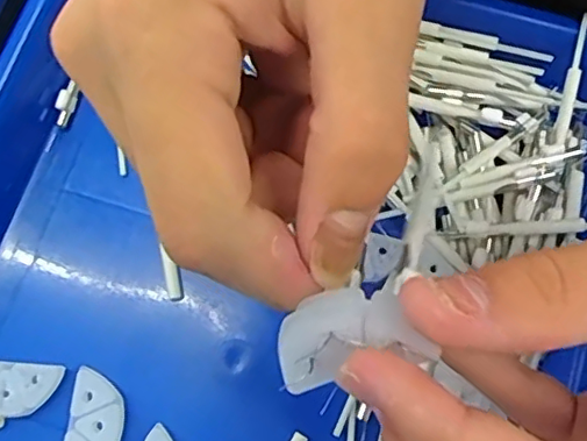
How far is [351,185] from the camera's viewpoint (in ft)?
0.435

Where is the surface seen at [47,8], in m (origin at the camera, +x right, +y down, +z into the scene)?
(-0.101, -0.087, 0.269)

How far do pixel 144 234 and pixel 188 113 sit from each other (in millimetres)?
148

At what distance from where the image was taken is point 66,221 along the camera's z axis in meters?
0.269

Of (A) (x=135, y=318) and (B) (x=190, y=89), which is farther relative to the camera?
(A) (x=135, y=318)

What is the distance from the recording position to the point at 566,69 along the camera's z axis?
25.6cm

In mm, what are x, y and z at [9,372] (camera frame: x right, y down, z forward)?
(-106, 57, 246)

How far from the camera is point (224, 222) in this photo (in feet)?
0.416

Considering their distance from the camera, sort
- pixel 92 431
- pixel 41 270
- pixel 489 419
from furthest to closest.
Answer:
1. pixel 41 270
2. pixel 92 431
3. pixel 489 419

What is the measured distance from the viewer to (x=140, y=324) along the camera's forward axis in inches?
10.06

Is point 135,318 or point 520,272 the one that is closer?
point 520,272

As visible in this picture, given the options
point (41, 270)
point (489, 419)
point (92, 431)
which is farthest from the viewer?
point (41, 270)

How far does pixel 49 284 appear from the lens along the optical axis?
264 mm

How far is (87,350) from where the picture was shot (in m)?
0.253

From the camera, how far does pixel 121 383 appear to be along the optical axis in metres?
0.247

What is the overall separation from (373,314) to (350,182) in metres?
0.027

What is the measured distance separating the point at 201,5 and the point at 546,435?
0.140 metres

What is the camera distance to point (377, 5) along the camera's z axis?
5.31 inches

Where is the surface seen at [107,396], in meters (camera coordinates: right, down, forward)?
(-0.069, 0.065, 0.244)

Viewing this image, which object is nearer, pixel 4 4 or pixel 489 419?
pixel 489 419

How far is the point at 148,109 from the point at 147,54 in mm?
11

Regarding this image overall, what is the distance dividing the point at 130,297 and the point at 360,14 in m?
0.165
